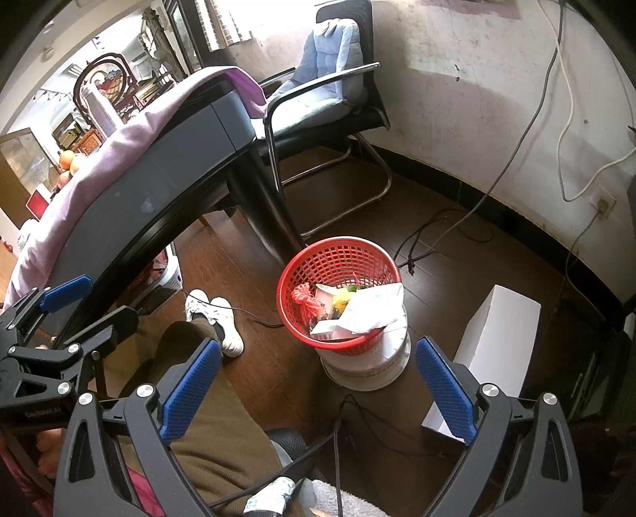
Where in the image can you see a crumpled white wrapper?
[374, 306]

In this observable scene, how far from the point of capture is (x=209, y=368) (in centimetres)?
9.5

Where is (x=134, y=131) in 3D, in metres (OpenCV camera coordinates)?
(-0.185, -0.137, 0.161)

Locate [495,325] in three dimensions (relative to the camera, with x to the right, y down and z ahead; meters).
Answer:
(0.341, 0.108, 0.378)

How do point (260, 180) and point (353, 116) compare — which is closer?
point (260, 180)

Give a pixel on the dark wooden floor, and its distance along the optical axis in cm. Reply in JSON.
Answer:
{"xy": [258, 358], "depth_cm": 75.5}

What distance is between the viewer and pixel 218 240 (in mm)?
1083

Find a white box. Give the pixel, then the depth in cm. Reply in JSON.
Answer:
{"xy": [501, 350], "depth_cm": 35.2}

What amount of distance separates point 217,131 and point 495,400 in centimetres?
32.4

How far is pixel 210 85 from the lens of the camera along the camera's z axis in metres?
0.194

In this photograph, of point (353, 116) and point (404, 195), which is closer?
point (353, 116)

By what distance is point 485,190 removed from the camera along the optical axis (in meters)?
0.724

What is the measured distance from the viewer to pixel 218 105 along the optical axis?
0.704 feet

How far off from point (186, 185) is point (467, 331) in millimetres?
714

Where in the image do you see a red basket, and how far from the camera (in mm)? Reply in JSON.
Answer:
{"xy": [338, 255], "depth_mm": 440}

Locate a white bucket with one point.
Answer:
(374, 362)

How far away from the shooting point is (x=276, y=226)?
16.13 inches

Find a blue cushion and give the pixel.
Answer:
(334, 52)

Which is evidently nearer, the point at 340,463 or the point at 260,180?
the point at 260,180

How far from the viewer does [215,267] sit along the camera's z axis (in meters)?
1.003

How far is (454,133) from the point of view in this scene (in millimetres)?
660

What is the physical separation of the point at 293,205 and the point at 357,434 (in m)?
0.956

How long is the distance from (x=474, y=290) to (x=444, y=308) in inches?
5.14
